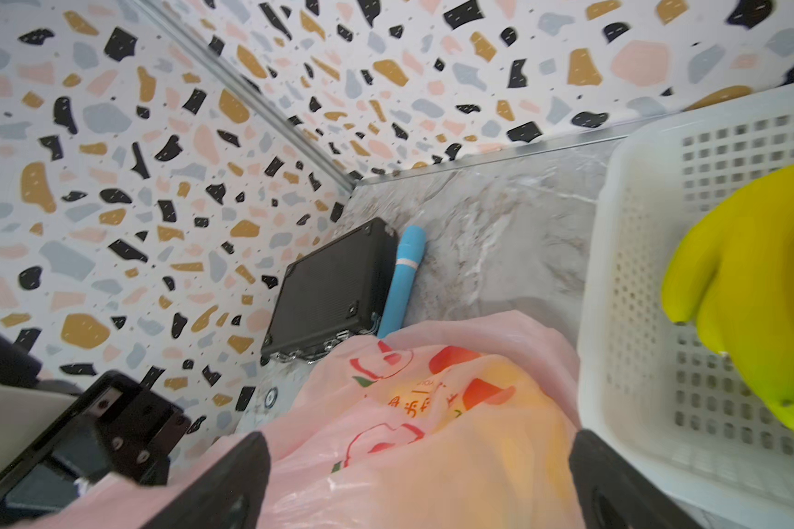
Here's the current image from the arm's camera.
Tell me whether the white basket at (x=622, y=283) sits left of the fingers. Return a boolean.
false
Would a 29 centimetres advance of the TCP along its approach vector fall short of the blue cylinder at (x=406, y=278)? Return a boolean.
true
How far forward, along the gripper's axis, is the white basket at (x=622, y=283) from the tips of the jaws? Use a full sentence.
Ignoring sideways offset, the white basket at (x=622, y=283) is ahead of the fingertips along the approach axis by 15.4 centimetres.
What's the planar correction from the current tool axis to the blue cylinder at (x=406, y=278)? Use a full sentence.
To line the gripper up with the blue cylinder at (x=406, y=278) in its own frame, it should move 2.8 centimetres to the left and 14.6 centimetres down.
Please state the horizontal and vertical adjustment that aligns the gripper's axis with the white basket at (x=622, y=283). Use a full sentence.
The alignment correction needed for the white basket at (x=622, y=283) in the gripper's frame is 15.8 centimetres to the right and 3.0 centimetres down.
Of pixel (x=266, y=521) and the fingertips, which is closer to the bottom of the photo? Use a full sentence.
Pixel (x=266, y=521) is nearer the bottom of the photo than the fingertips.
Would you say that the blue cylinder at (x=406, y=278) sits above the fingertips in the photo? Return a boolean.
True.
